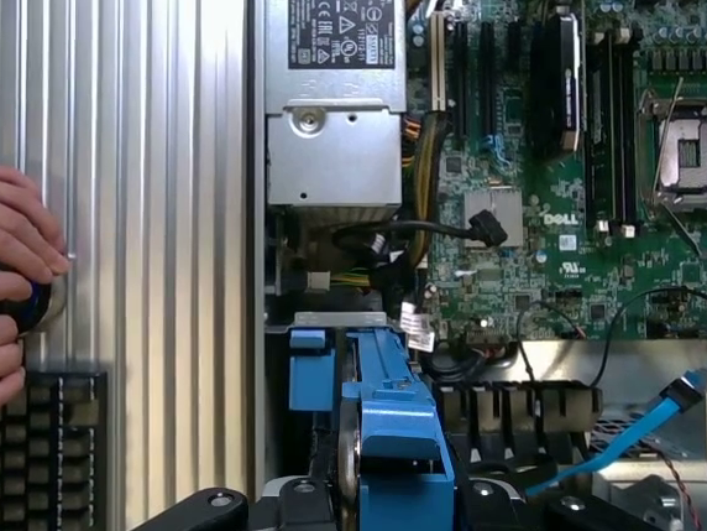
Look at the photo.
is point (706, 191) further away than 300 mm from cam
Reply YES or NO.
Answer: YES
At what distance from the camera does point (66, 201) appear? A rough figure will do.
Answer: Approximately 39 cm.
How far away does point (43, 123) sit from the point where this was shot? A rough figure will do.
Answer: I'd estimate 40 cm.
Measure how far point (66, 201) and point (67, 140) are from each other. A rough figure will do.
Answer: It comes to 5 cm.
